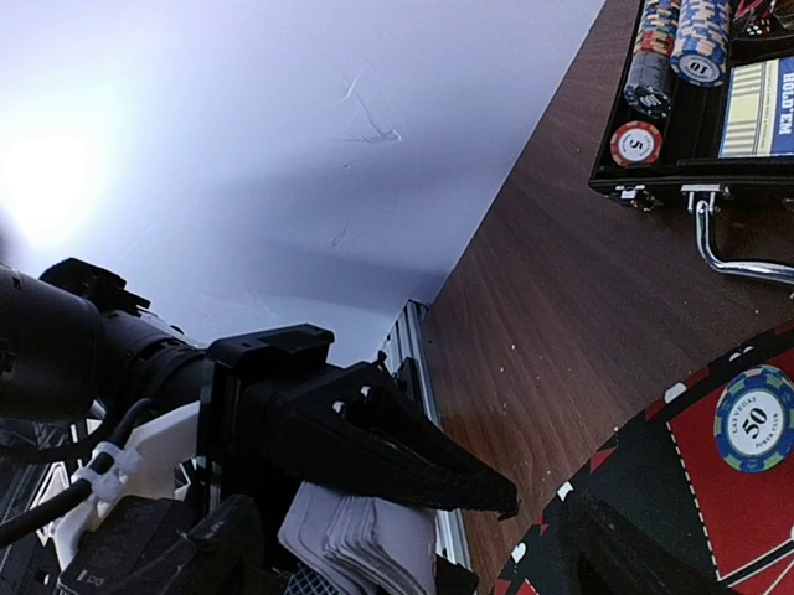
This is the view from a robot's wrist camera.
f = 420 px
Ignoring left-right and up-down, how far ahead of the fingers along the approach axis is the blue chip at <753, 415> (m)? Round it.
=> approximately 0.03 meters
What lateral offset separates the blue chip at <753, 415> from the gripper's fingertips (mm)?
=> 138 millimeters right
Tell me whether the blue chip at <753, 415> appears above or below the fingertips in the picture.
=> above
